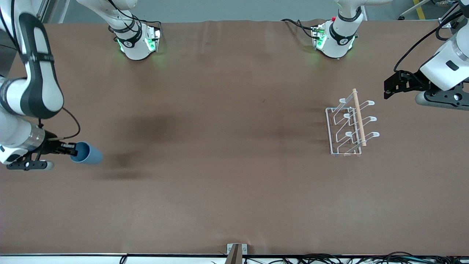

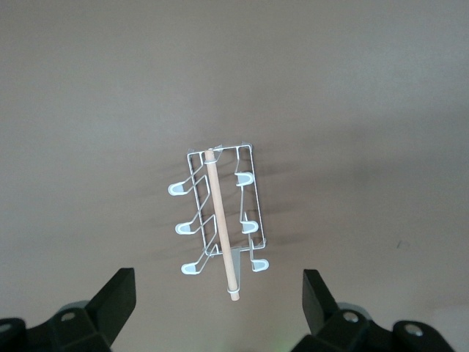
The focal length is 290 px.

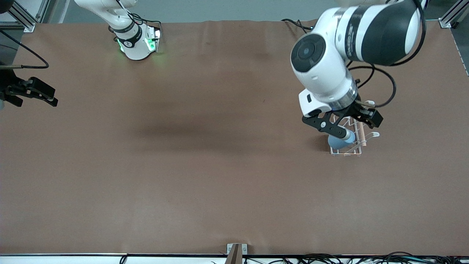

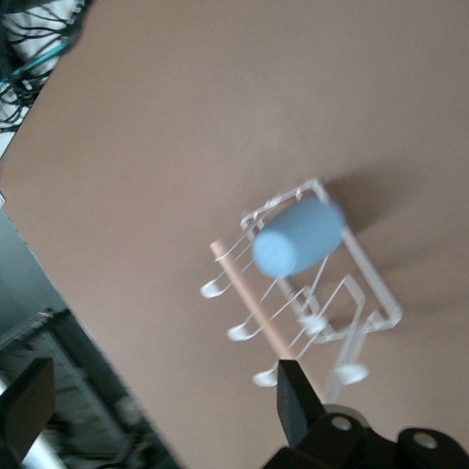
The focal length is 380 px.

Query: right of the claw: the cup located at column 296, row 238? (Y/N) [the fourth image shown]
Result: Y
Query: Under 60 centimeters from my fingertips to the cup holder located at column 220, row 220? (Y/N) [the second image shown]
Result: Y
